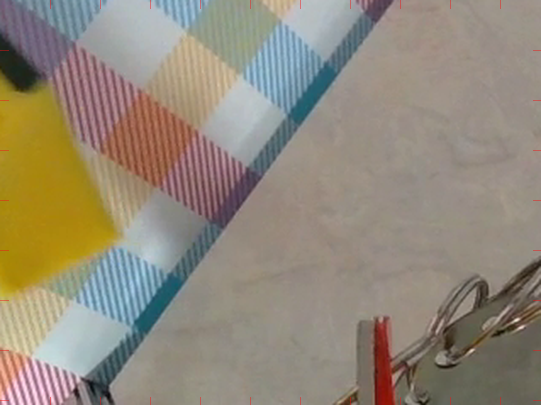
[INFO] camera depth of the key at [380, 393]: 7.6cm
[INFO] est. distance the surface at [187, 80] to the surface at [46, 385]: 42.8cm
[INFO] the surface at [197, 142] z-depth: 86.0cm
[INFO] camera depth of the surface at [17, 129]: 12.1cm
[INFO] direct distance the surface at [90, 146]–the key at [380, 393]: 76.7cm
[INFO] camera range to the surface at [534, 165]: 53.4cm
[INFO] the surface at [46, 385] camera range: 88.8cm
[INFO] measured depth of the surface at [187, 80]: 82.7cm
